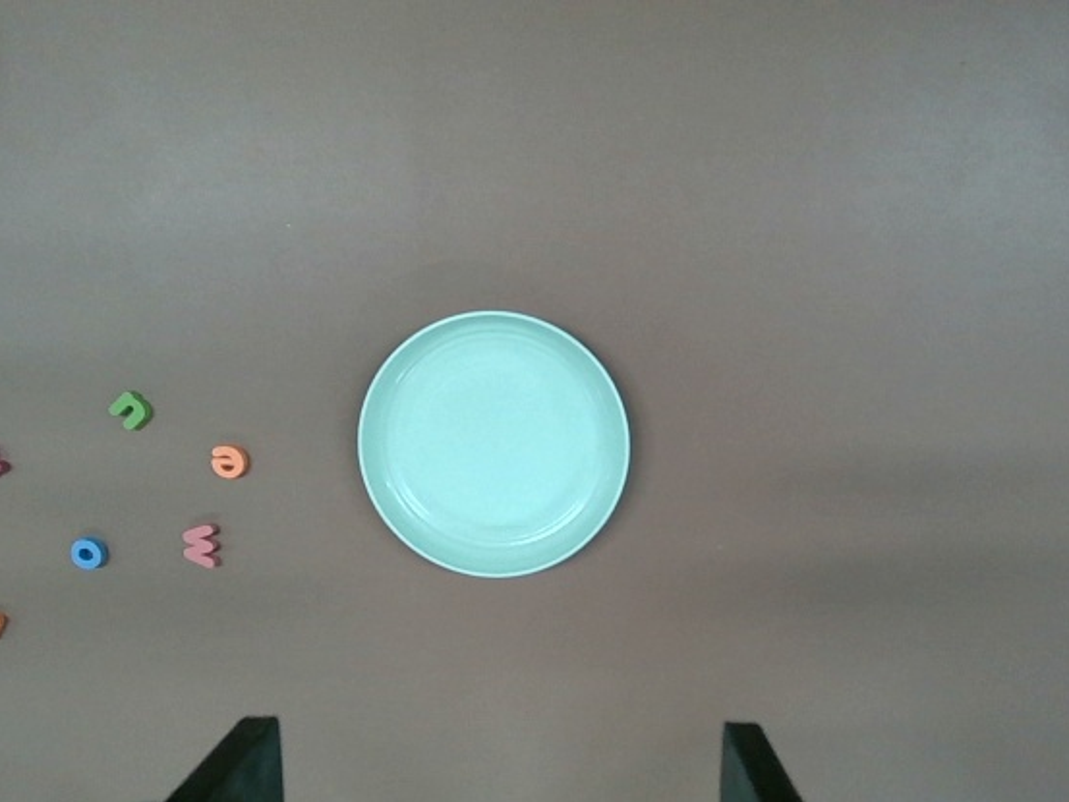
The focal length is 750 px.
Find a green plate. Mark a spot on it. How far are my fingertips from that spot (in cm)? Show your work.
Where the fingertips would meet: at (508, 739), depth ≈ 16.4 cm
Green plate: at (493, 445), depth ≈ 56.4 cm
Forward = object depth - fingertip depth = 56.4 - 16.4 = 40.0 cm
Right of the fingertips ≈ -3.7 cm
Down from the fingertips ≈ -7.6 cm
Straight-line distance = √(forward² + right² + down²) = √(40.0² + (-3.7)² + (-7.6)²) = 40.9 cm
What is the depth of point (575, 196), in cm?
52.5
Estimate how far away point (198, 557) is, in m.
0.594
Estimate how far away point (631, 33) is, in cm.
50.0
